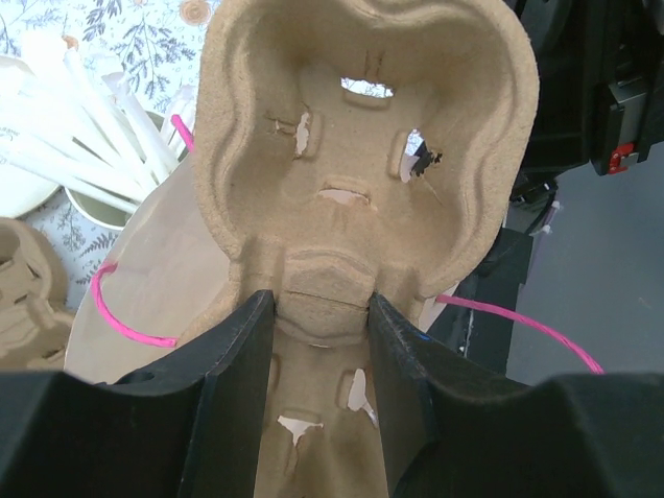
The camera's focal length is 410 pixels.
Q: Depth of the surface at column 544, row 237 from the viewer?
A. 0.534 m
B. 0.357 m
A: A
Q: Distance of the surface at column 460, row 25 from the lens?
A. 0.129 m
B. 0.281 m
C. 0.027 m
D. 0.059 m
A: A
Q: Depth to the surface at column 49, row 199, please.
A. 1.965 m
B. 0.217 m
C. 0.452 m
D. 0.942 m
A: C
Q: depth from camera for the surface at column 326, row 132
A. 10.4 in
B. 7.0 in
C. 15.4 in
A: B
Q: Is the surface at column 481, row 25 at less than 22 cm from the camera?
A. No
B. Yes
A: B
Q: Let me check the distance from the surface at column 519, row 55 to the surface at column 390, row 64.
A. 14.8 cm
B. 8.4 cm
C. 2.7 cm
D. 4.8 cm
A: D
